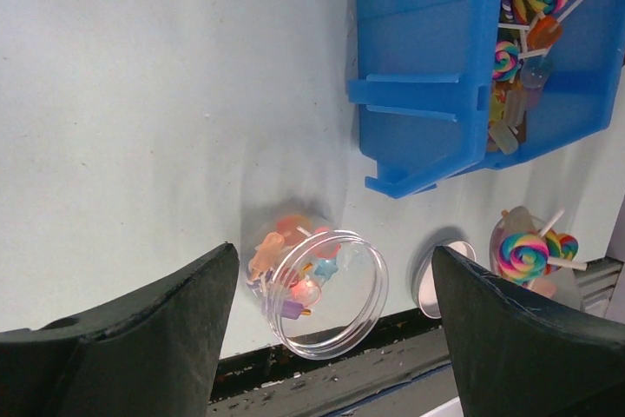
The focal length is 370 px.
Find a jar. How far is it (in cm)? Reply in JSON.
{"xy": [316, 280], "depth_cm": 28.3}
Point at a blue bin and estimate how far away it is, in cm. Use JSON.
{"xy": [421, 89], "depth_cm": 20.2}
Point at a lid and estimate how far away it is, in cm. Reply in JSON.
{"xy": [424, 287], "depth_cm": 37.1}
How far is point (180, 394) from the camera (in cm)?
9.6
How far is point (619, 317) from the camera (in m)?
0.706
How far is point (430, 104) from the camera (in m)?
0.199
